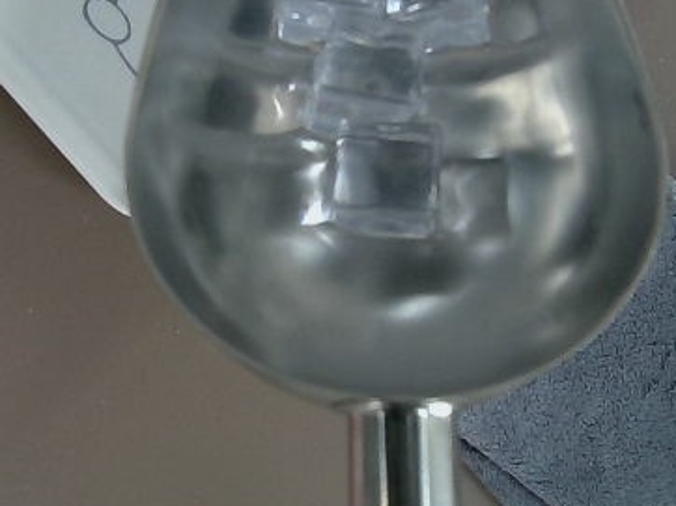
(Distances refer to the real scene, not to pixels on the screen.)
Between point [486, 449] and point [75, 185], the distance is 179 mm.
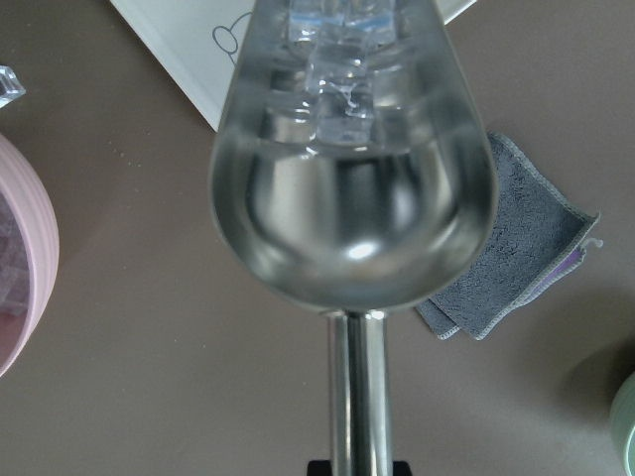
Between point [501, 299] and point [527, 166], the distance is 104 mm.
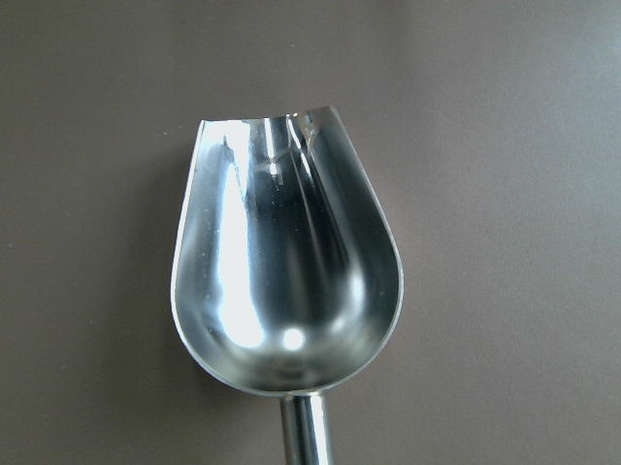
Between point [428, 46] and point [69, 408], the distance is 271 mm.
